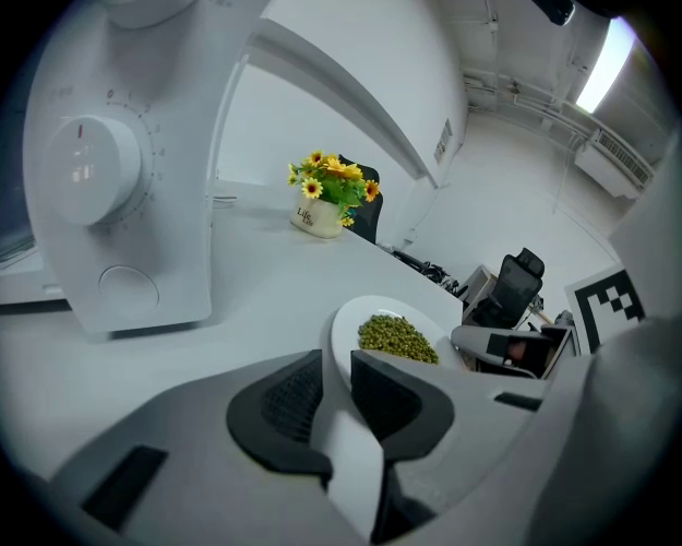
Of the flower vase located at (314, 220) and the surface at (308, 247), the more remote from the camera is the flower vase located at (314, 220).
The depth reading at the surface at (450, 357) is 15.7 centimeters.
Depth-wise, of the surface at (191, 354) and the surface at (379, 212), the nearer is the surface at (191, 354).
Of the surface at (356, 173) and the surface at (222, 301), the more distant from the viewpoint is the surface at (356, 173).
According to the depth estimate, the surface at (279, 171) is 78.5 centimeters from the camera.
